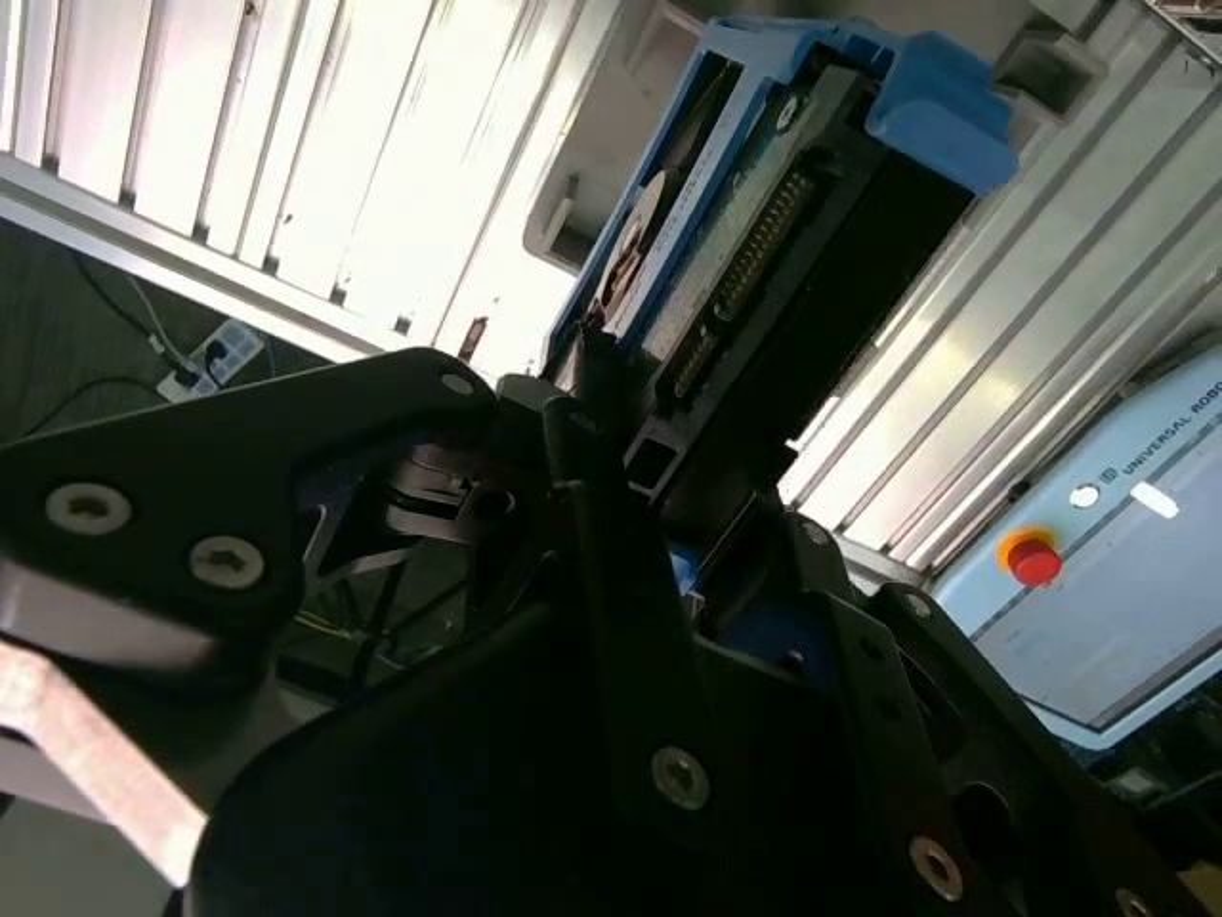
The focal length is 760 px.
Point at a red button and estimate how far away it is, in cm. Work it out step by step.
Location: (1033, 558)
Endpoints: (1015, 544), (1050, 579)
Size in pixels = √((1050 − 1015)² + (579 − 544)²) = 49 px
Physical size ≈ 3.0 cm
Depth = focal length × physical size / size in pixels = 760 × 3.0 / 49 = 46.5 cm
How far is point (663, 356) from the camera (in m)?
0.13
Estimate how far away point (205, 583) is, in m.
0.07
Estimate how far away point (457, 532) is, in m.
0.11
